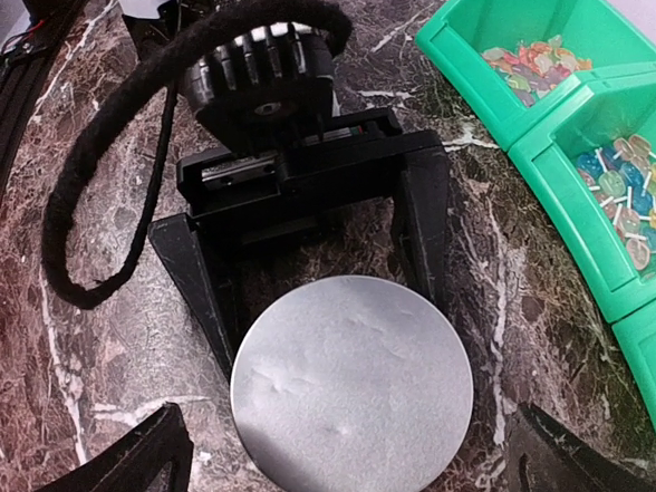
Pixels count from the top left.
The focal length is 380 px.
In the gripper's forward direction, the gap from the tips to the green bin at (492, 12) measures 242mm.
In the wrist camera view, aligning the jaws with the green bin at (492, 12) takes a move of 114mm to the right and 138mm up.
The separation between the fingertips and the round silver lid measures 25mm.
